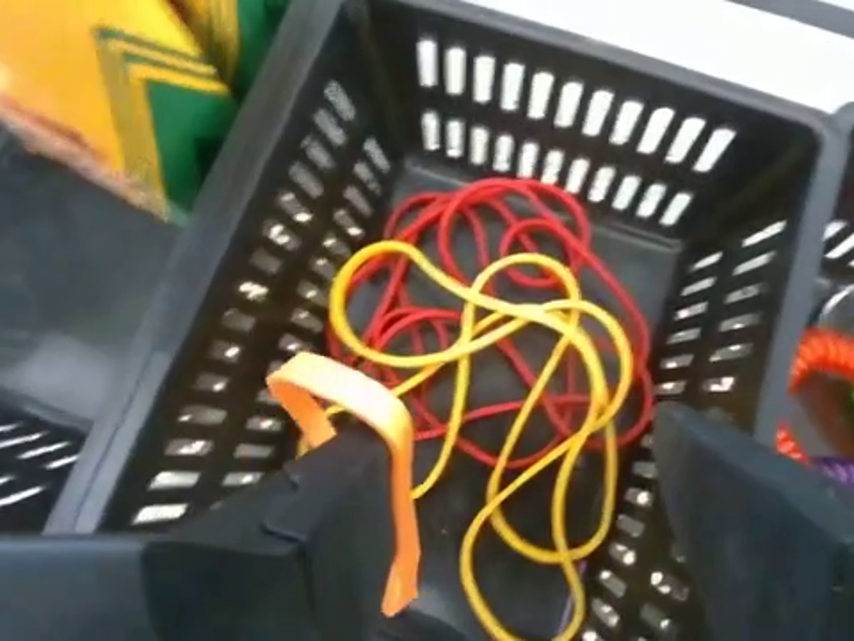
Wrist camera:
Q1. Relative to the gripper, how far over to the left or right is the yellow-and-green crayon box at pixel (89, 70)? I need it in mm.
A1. Roughly 77mm to the left.

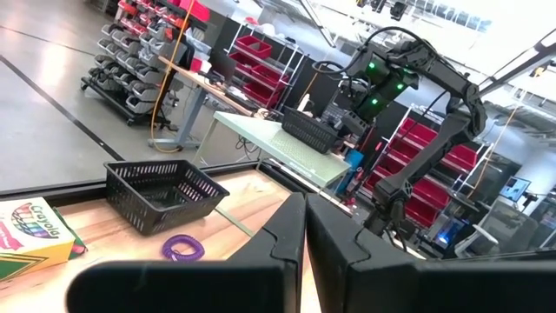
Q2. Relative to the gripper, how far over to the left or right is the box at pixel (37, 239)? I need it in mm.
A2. Roughly 227mm to the left.

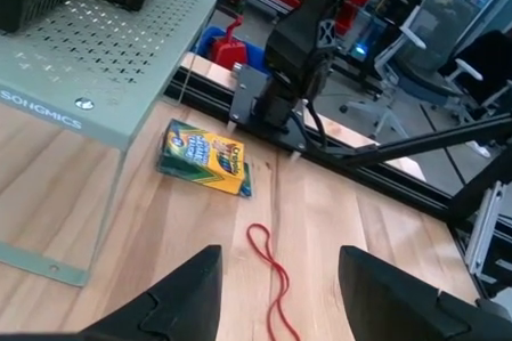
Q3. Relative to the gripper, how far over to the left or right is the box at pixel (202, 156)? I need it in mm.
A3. Roughly 66mm to the left.

